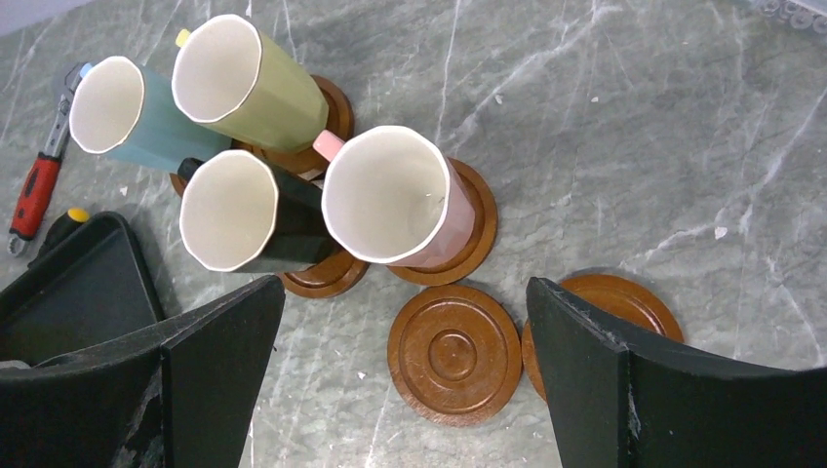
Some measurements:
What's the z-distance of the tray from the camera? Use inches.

19.2 inches

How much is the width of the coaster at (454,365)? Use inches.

4.2 inches

